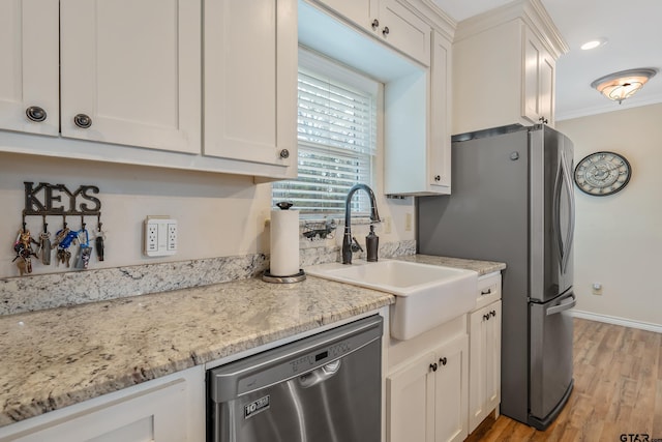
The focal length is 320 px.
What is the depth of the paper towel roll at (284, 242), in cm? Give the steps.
Opposite edges: (284, 209), (284, 276)
True size ≈ 28.8 cm
Apparent size = 276 - 209 = 67 px
Depth = focal length * true size / apparent size = 320 * 28.8 / 67 = 137.6 cm
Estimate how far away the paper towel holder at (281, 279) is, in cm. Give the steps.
Opposite edges: (261, 277), (306, 276)
True size ≈ 18.8 cm
Apparent size = sqrt((306 - 261)^2 + (277 - 276)^2) = 45 px
Depth = focal length * true size / apparent size = 320 * 18.8 / 45 = 133.7 cm
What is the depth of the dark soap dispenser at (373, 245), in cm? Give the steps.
Opposite edges: (372, 224), (372, 262)
True size ≈ 21.9 cm
Apparent size = 262 - 224 = 38 px
Depth = focal length * true size / apparent size = 320 * 21.9 / 38 = 184.4 cm
